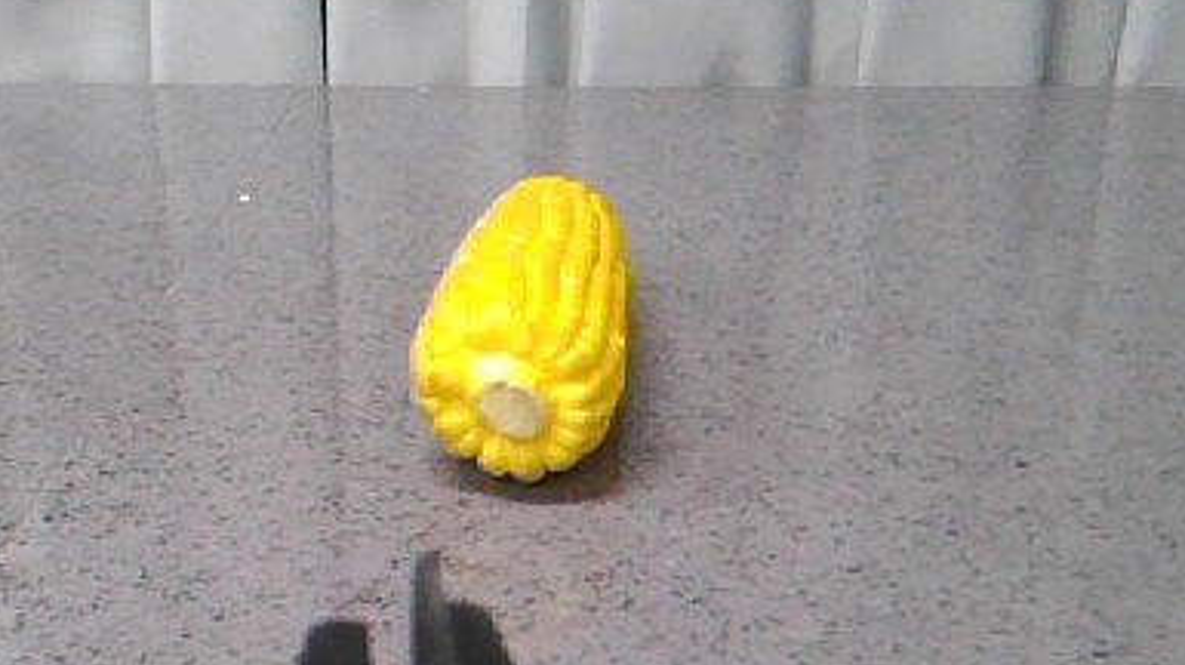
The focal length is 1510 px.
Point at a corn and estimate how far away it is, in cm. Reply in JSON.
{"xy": [524, 334], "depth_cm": 34.8}
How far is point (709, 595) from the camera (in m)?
0.320
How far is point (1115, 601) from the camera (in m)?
0.315
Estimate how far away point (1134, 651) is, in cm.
29.9
